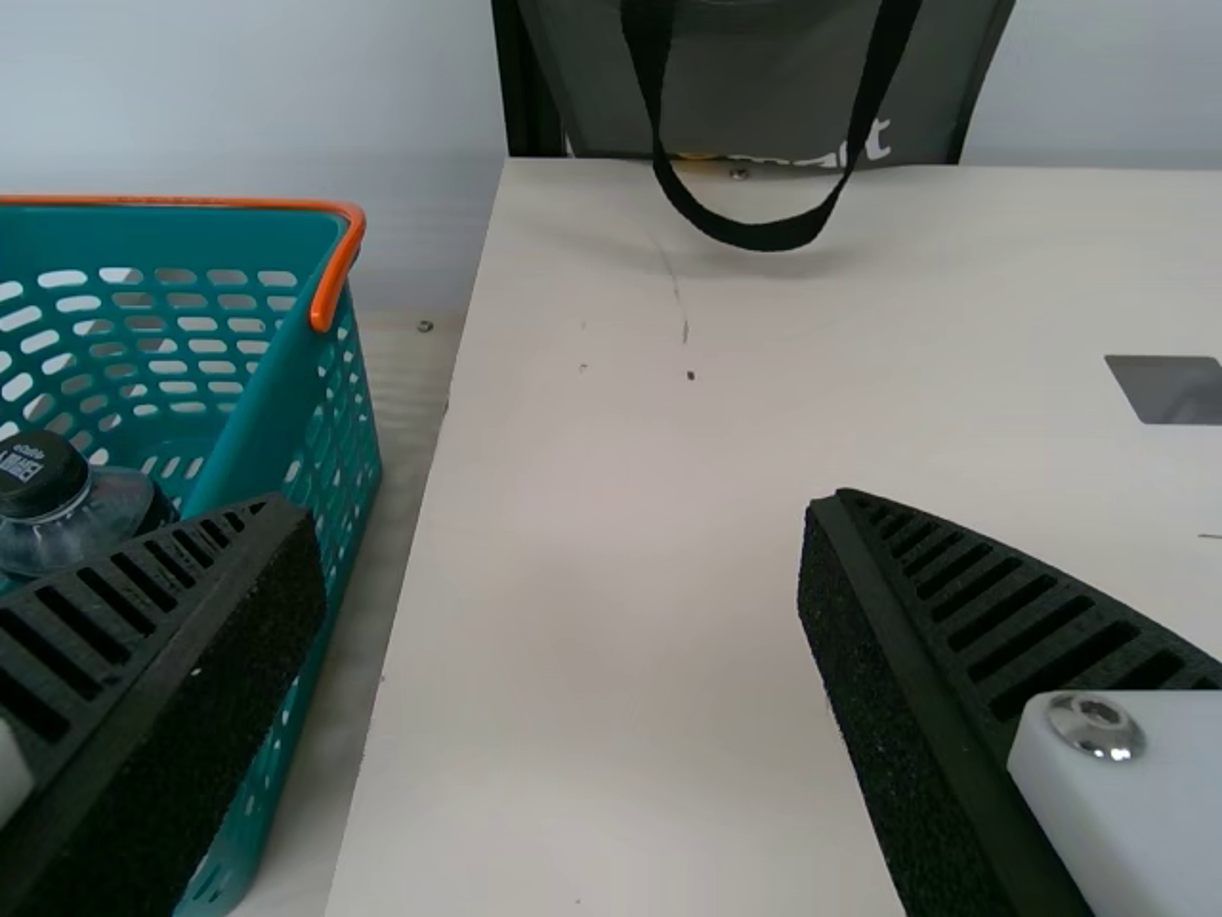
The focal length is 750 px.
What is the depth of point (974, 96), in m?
0.503
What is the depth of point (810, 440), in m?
0.372
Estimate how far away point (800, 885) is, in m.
0.247
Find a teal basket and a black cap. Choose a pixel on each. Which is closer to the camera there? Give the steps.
Teal basket: pixel (172, 335), depth ≈ 50.0 cm
Black cap: pixel (44, 472), depth ≈ 32.9 cm
Comparison: 32.9 < 50.0
Closer to the camera: black cap
